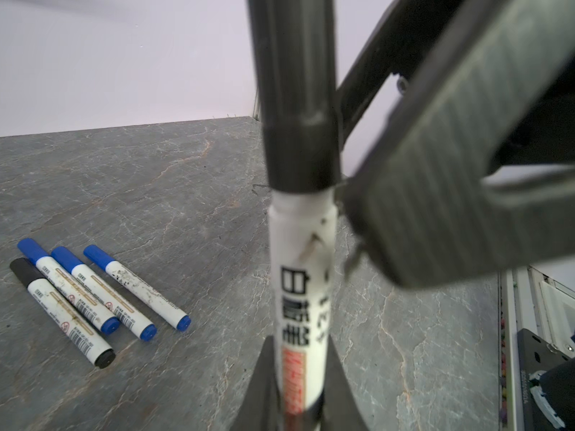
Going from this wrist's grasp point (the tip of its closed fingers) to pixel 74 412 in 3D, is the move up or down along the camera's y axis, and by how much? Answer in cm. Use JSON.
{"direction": "down", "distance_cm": 8.0}

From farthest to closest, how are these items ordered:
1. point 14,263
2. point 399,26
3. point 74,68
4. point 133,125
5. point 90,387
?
point 133,125, point 74,68, point 14,263, point 90,387, point 399,26

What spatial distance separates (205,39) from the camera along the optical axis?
55.2cm

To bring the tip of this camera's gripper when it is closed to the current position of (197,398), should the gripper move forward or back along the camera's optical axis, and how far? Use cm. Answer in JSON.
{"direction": "forward", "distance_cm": 10.4}

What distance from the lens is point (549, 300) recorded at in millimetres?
415

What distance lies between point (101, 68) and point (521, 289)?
836 millimetres

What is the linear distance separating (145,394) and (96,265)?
141 mm

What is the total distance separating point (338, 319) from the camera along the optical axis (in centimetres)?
28.4

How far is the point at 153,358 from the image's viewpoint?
0.21 metres

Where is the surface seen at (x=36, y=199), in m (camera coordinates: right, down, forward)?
(-0.310, -0.019, 0.306)

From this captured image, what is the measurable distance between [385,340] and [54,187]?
0.46 m

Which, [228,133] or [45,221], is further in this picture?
[228,133]

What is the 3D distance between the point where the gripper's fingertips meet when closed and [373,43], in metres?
0.10

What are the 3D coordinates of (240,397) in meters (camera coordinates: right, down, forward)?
(-0.039, 0.142, 0.205)

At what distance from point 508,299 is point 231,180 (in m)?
0.51

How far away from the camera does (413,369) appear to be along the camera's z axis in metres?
0.26

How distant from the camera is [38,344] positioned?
0.658ft

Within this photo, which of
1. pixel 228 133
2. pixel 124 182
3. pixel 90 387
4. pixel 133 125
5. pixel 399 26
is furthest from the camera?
pixel 228 133

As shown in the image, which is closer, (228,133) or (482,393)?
(482,393)

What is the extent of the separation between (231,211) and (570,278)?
0.66 metres

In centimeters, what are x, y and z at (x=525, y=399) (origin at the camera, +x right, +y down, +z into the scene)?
(26.4, 19.1, 26.4)

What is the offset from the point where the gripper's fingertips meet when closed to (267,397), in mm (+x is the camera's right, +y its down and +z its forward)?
(-6, -9, -36)

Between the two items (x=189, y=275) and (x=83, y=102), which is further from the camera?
(x=83, y=102)

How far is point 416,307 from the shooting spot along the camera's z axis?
0.33m

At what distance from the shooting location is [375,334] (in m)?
0.28

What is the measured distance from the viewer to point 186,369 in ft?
0.69

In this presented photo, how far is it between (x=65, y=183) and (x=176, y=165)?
5.98 inches
